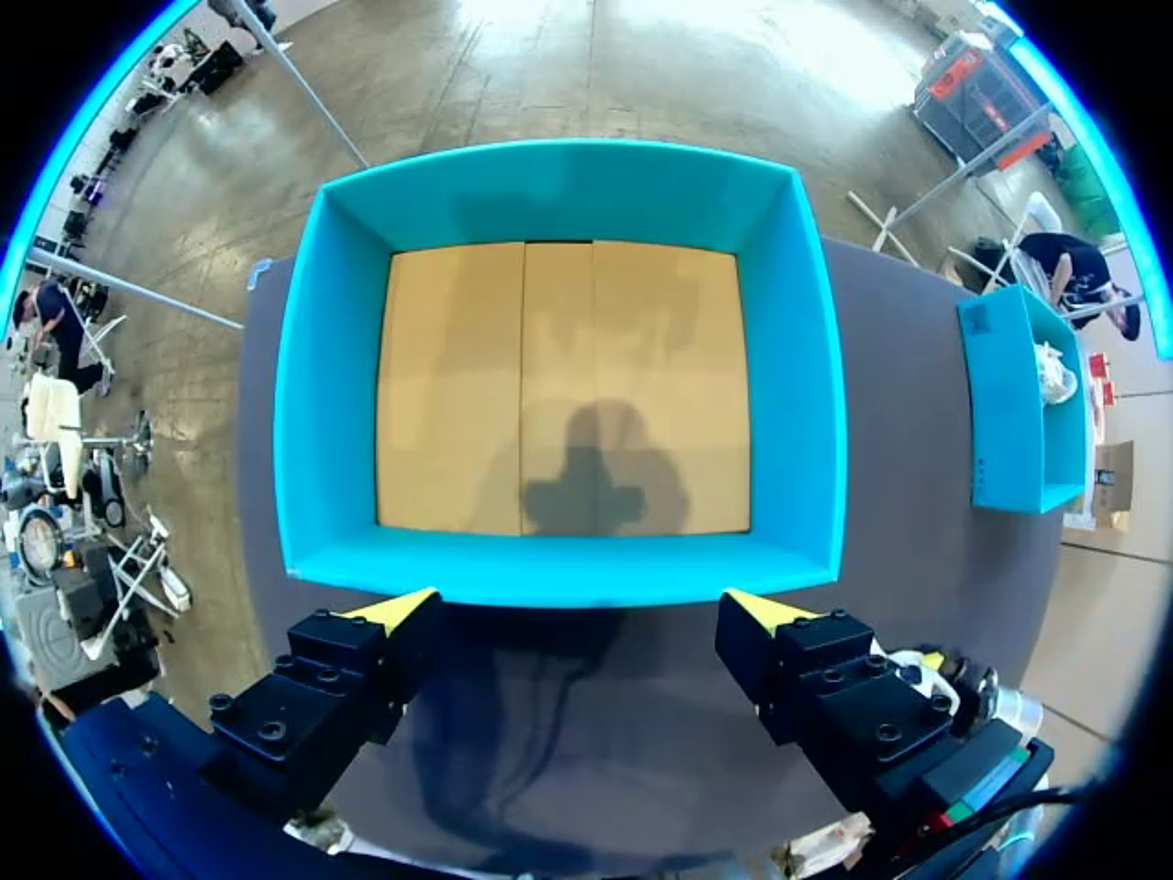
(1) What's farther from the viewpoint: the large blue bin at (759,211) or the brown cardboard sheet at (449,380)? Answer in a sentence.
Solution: The brown cardboard sheet is deeper.
